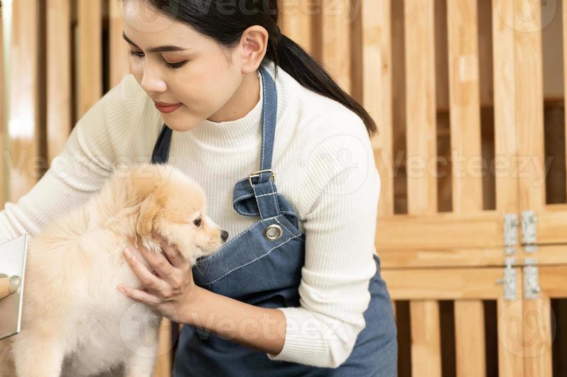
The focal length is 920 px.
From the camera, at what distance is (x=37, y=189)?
1.55 m

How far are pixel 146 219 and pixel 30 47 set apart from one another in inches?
71.6

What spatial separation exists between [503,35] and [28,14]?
148cm

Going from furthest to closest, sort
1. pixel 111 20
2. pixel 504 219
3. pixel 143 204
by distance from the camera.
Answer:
pixel 111 20 → pixel 504 219 → pixel 143 204

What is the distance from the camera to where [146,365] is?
4.42ft

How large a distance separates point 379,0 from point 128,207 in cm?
135

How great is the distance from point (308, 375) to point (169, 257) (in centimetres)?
37

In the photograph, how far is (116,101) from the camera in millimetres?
1612

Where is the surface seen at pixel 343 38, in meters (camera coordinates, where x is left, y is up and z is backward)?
(-0.16, 0.40, -2.48)

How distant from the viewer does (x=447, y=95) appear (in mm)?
2918

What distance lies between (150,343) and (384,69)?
52.2 inches

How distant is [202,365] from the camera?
5.24 feet

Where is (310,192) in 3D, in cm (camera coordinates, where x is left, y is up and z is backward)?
(-4, -1, -142)

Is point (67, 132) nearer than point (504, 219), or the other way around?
point (504, 219)

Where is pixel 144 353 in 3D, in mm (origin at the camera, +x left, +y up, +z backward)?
(203, -242, -1338)

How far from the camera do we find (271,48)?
156 centimetres

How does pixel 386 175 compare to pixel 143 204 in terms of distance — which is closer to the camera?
pixel 143 204

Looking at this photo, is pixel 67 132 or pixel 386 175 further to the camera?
pixel 67 132

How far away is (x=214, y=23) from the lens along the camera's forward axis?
4.38 feet

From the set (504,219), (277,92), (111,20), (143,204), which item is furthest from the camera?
(111,20)

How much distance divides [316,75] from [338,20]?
3.07 ft

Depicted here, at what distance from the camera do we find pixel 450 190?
2889 millimetres

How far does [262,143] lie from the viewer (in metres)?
1.46
